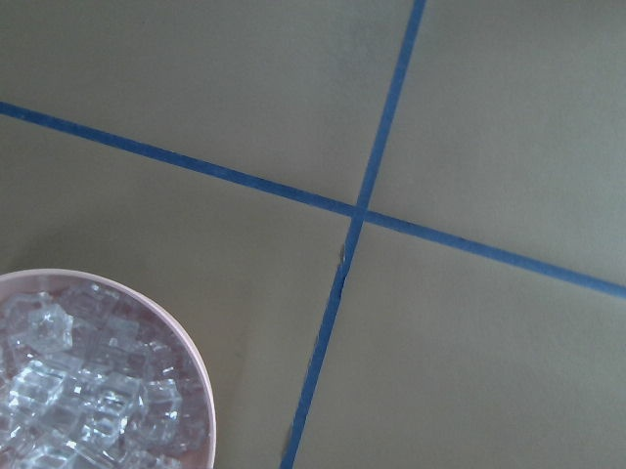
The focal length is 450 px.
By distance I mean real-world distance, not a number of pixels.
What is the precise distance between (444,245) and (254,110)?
19.6 centimetres

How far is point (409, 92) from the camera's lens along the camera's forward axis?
0.39m

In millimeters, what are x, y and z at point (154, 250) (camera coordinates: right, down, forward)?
(-131, 14, 371)

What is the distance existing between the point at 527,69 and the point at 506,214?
5.05 inches

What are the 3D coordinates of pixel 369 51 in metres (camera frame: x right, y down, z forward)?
(0.047, -0.156, 0.387)

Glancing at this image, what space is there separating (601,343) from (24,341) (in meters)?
0.44

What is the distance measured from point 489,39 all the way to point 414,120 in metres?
0.10

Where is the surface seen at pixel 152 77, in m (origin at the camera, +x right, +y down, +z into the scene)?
(-0.136, -0.131, 0.379)

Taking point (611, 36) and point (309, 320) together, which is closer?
point (309, 320)

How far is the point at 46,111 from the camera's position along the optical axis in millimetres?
375

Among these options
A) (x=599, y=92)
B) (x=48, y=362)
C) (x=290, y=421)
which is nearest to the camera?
(x=48, y=362)

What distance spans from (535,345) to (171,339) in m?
0.29

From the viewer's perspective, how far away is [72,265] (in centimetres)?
36.7

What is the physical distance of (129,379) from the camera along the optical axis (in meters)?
0.30

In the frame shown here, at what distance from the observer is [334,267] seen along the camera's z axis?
37.5cm

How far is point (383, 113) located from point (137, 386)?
0.929 ft

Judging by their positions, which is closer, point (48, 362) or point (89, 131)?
point (48, 362)

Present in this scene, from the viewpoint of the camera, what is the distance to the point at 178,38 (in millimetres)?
382

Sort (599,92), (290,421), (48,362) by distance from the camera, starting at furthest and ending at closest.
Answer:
(599,92) > (290,421) > (48,362)

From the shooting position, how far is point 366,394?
370 millimetres

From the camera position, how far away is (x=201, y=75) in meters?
0.38

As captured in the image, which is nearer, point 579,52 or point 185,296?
point 185,296

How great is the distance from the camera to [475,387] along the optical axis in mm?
374
